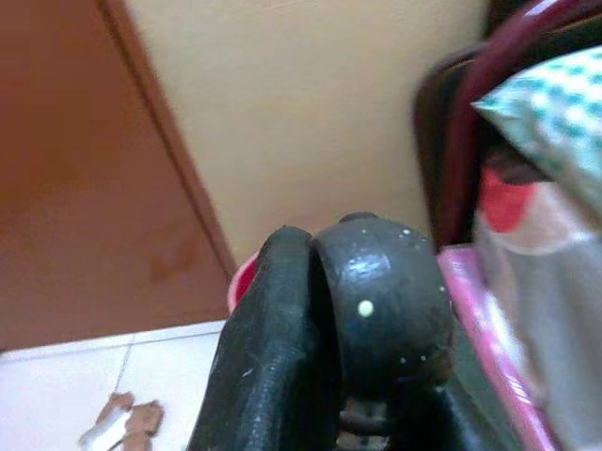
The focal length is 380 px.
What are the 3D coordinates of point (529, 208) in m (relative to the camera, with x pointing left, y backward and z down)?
(-0.276, -0.473, -0.013)

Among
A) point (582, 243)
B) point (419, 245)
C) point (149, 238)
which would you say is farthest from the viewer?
point (149, 238)

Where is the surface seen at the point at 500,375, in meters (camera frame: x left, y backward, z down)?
(-0.268, -0.524, 0.214)

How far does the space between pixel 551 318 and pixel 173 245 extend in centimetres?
72.3

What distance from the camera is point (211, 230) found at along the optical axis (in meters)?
0.853

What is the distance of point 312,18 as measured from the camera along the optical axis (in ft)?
1.906

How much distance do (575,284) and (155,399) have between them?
3.033ft

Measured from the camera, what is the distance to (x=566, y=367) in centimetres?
42.9

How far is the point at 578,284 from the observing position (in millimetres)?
403

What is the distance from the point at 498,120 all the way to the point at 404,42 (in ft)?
0.674

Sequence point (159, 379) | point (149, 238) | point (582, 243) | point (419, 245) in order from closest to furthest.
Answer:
1. point (419, 245)
2. point (582, 243)
3. point (149, 238)
4. point (159, 379)

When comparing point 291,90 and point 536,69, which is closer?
point 536,69

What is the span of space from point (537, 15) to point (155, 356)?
3.559ft

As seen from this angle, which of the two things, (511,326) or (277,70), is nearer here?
(511,326)

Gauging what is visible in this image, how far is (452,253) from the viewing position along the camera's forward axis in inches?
27.24

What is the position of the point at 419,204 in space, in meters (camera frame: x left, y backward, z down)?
(-0.248, -0.828, -0.030)

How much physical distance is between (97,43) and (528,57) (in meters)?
0.615

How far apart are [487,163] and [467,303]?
22.4cm

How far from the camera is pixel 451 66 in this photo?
1.911ft

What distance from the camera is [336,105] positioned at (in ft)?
2.205

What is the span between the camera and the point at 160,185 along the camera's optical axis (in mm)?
774

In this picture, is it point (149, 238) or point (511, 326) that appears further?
point (149, 238)

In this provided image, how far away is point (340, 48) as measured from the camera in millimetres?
610
